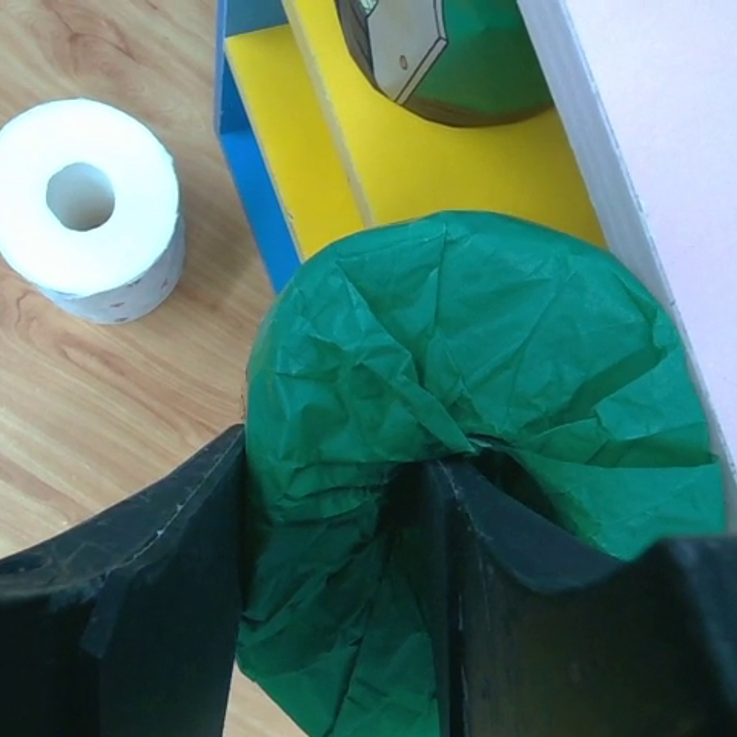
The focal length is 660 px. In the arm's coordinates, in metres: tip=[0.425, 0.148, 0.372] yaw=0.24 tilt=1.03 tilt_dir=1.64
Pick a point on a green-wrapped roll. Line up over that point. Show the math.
Green-wrapped roll: at (487, 338)
Spot straight below the gripper: (337, 444)
Offset right in the picture ≈ 0.018 m
Offset up in the picture ≈ 0.018 m
Picture right, in the arm's axes = (cos(yaw), sin(yaw)) = (cos(0.24), sin(0.24)) = (0.971, 0.238)
Picture up, in the arm's axes = (-sin(yaw), cos(yaw)) = (-0.238, 0.971)
Move = offset right * picture right + offset up * picture up = 0.018 * (0.971, 0.238) + 0.018 * (-0.238, 0.971) = (0.013, 0.022) m
New position = tip + move = (0.425, 0.148) + (0.013, 0.022) = (0.438, 0.170) m
Length of the move = sqrt(0.013^2 + 0.022^2) = 0.026 m
Lined up before the move (within 0.02 m)? 0.026 >= 0.02, so no
